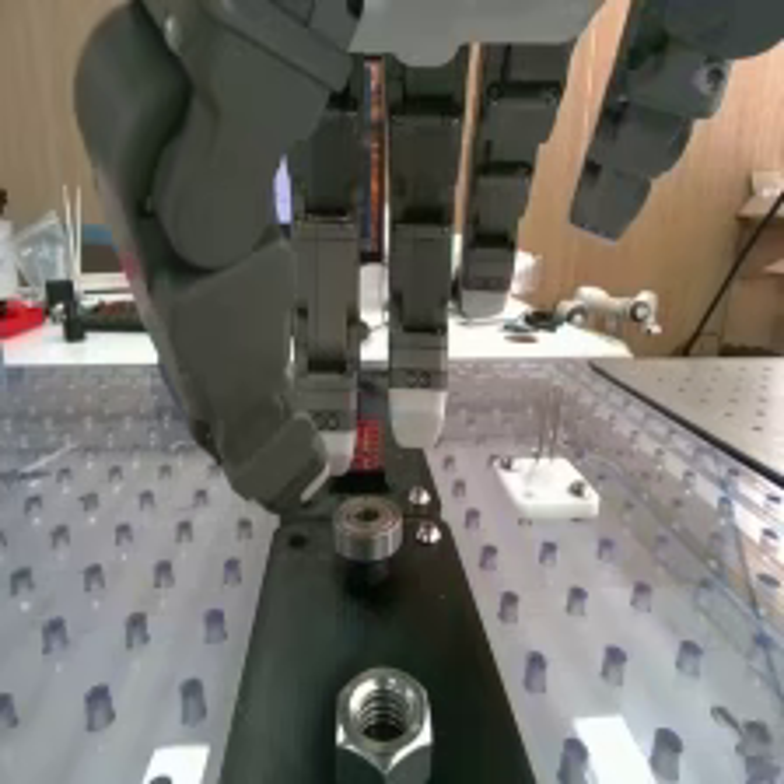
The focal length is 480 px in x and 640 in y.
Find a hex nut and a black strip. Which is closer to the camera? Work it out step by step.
Hex nut: pixel (383, 715), depth ≈ 9.8 cm
Black strip: pixel (460, 656), depth ≈ 12.9 cm
Depths: 9.8 < 12.9
Closer to the camera: hex nut
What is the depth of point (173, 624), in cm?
15.0
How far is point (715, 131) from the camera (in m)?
2.695
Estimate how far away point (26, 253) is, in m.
0.984
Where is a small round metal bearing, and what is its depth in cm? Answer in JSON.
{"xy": [369, 526], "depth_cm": 15.2}
